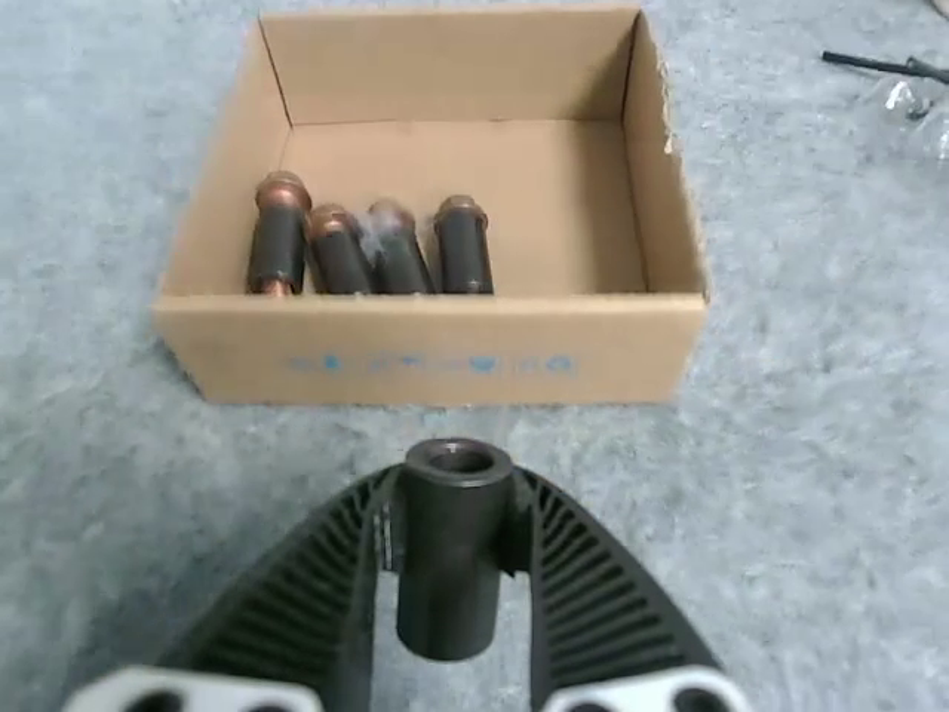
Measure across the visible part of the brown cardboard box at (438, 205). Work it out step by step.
Actual size ≈ 15.2 cm
Edge pixels: (187, 209), (688, 203)
Apparent size = √((688 − 187)² + (209 − 203)²) = 501 px
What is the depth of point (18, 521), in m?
0.197
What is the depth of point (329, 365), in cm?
19.8
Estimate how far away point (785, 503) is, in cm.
19.4
